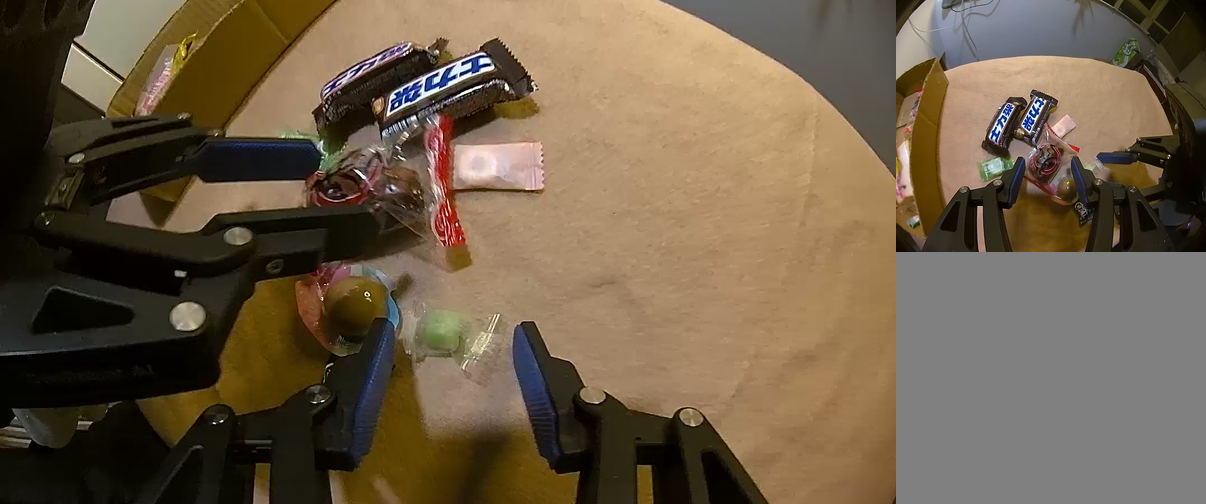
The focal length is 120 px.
Which has the larger depth value, the spot at 1023,33 or the spot at 1145,147?
Answer: the spot at 1023,33
How far from the camera would you say the spot at 1108,126 is? Roughly is fine. Write numbers in words.
Answer: one hundred ninety-two millimetres
How far away from the viewer does the spot at 1057,103 sit? Roughly is fine. Write numbers in words.
Answer: one hundred eighty-three millimetres
Camera-to-spot at 999,102 range? Roughly is fine. Write numbers in words.
Answer: one hundred sixty millimetres
In this picture, how far from the camera is the spot at 1011,58? Roughly is fine. Write numbers in words.
Answer: two hundred one millimetres
From the camera, how far is the spot at 1091,154? Roughly is fine. Write numbers in words.
Answer: one hundred sixty-five millimetres
Quick check: how far is the spot at 1023,33 from the spot at 1011,58? Roughly is fine. Write numbers in words.
Answer: four hundred six millimetres
